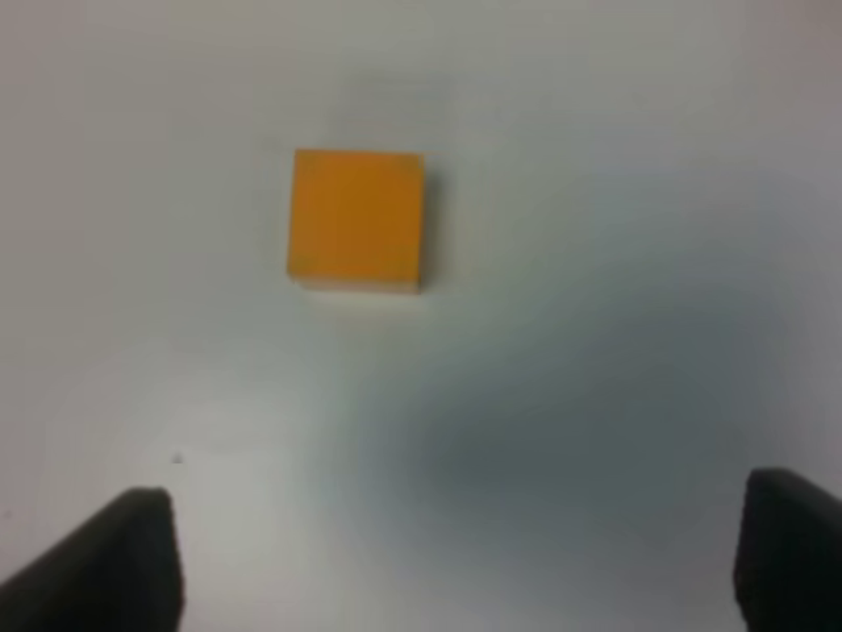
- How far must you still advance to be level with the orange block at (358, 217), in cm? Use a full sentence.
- In the pointing direction, the distance still to close between the jaws and the orange block at (358, 217) is 14.7 cm.
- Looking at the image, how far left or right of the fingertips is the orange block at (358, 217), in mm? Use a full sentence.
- Measured left/right from the fingertips, the orange block at (358, 217) sits 19 mm left.
